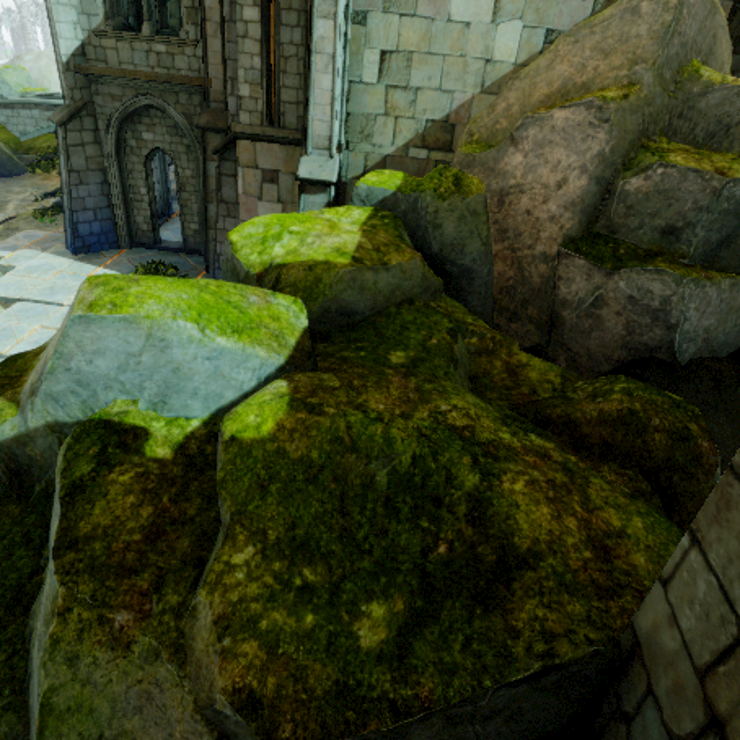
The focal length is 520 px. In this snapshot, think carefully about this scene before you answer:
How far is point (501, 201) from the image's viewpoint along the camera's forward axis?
8.69 meters

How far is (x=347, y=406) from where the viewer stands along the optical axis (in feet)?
13.4

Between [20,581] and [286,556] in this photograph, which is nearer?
[286,556]

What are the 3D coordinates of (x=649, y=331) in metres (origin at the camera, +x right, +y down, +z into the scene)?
(4.13, -0.58, 7.74)

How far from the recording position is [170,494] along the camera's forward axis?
3.87 meters

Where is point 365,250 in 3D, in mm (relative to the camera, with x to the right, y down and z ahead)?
(-53, -1529, 6535)

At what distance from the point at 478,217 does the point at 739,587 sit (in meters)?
6.44

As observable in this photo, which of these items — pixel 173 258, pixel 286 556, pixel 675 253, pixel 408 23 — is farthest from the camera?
pixel 173 258

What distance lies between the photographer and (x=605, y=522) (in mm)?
3410

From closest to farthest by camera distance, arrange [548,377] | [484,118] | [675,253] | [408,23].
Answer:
[548,377]
[675,253]
[484,118]
[408,23]

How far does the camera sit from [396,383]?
4591 millimetres

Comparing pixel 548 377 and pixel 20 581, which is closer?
pixel 20 581

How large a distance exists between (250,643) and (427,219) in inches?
243

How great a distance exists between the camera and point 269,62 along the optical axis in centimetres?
1066

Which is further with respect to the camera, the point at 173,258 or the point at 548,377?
the point at 173,258

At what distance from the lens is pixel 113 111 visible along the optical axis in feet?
43.7

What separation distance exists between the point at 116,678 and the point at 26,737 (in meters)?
0.91

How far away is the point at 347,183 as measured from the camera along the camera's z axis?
1166 cm

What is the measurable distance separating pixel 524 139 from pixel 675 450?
222 inches

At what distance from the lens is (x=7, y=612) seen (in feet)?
12.2

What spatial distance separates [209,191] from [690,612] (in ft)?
45.6

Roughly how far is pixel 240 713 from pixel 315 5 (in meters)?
10.6

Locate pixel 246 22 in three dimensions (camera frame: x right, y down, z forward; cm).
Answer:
(-249, -704, 1013)
